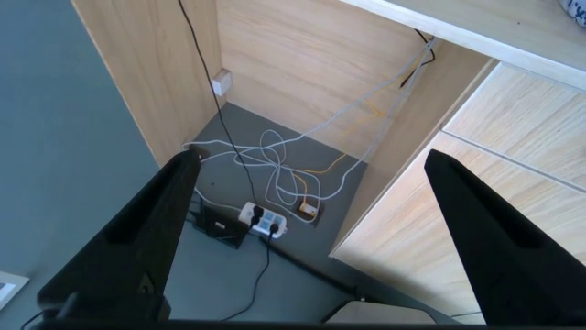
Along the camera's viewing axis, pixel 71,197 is 1.059 m out.
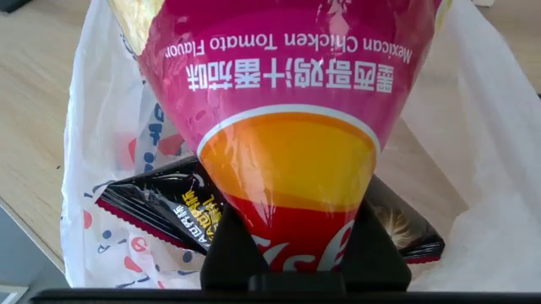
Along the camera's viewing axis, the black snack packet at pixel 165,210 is 0.114 m out.
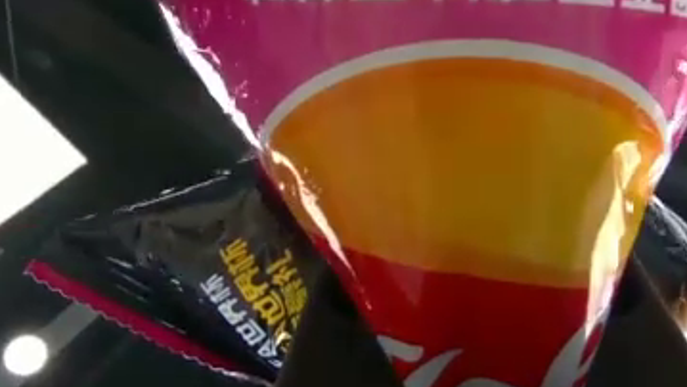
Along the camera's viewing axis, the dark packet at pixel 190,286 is 0.114 m out.
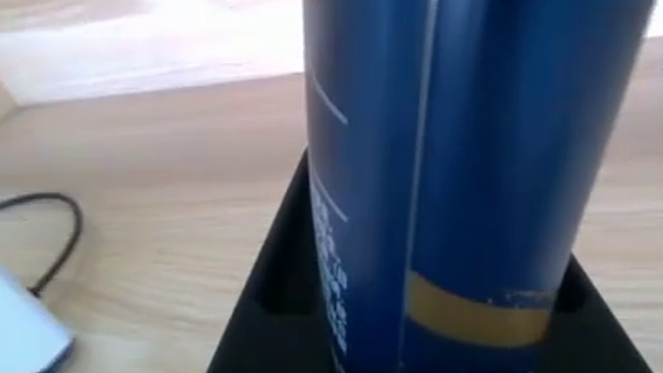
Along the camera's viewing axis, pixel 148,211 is 0.396 m out.
